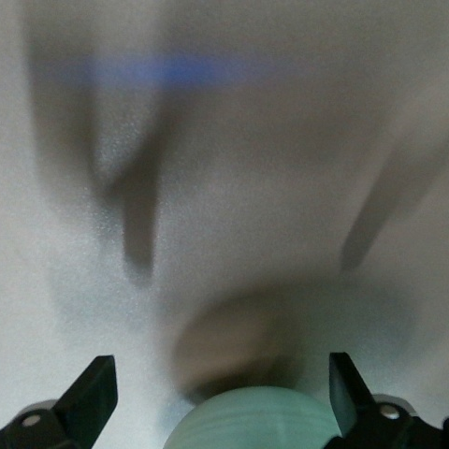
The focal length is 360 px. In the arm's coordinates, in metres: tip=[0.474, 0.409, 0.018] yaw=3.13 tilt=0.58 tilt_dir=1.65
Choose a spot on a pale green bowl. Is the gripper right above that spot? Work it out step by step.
Pale green bowl: pixel (253, 416)
Where the gripper would land: (223, 321)
Offset right in the picture ≈ 0.011 m
Offset up in the picture ≈ -0.030 m
Picture right, in the arm's axes = (cos(yaw), sin(yaw)) = (cos(3.13), sin(3.13)) = (-1.000, 0.012)
Picture up, in the arm's axes = (-sin(yaw), cos(yaw)) = (-0.012, -1.000)
Move = offset right × picture right + offset up × picture up = 0.011 × (-1.000, 0.012) + (-0.030) × (-0.012, -1.000) = (-0.011, 0.030) m
New position = tip + move = (0.474, 0.409) + (-0.011, 0.030) = (0.463, 0.439) m
Length of the move = √((-0.011)² + 0.030²) = 0.032 m
Lined up (within 0.02 m)? 0.032 ≥ 0.02, so no
